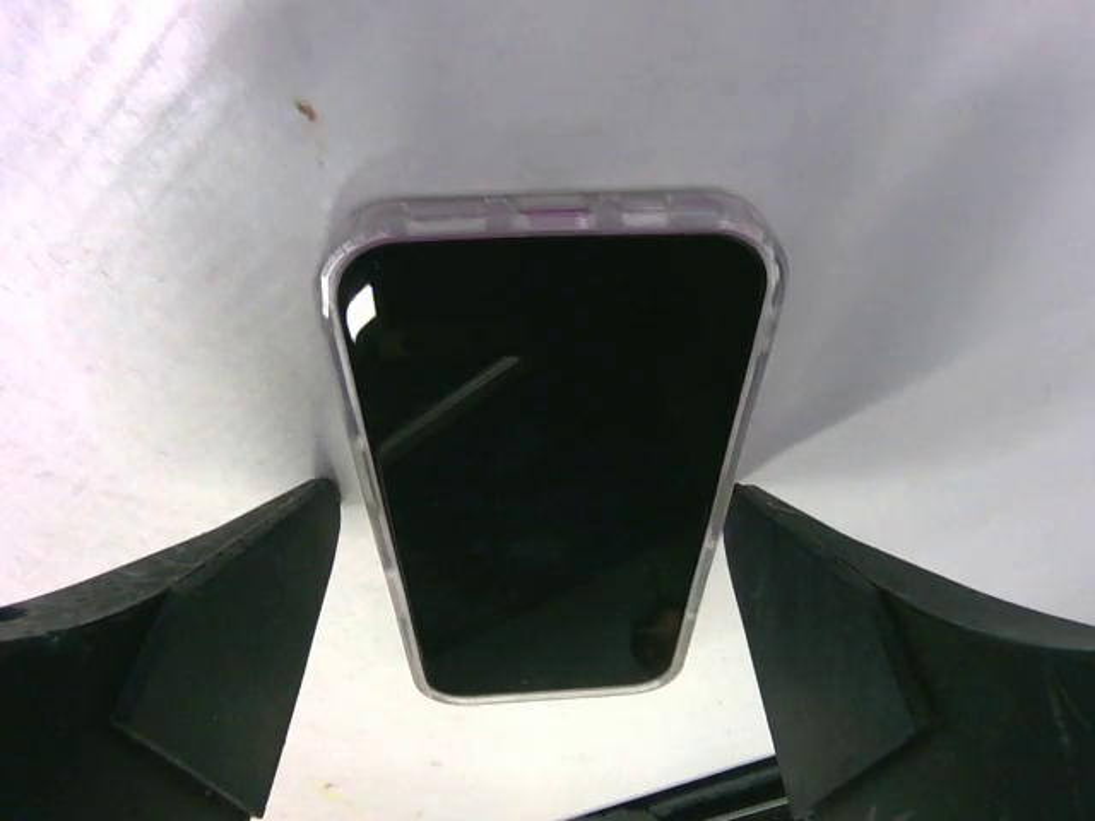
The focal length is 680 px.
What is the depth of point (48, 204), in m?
0.10
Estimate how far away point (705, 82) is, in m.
0.10
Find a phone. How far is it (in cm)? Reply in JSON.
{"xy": [550, 354], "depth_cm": 11.6}
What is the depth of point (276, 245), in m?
0.11
